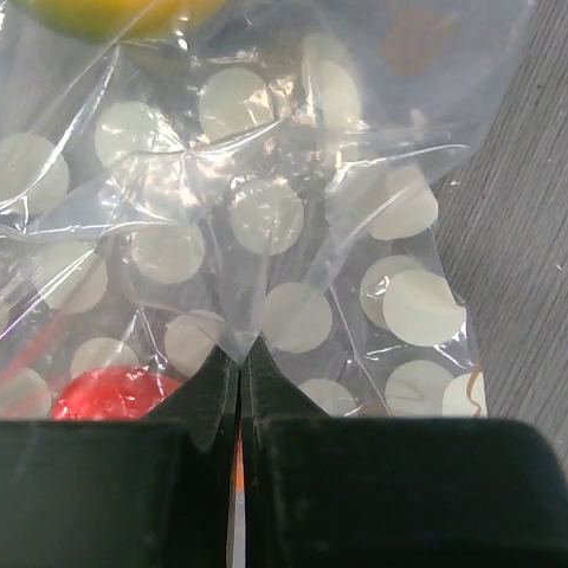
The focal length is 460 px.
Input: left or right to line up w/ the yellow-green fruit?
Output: Left.
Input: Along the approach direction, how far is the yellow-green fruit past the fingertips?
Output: 0.086 metres.
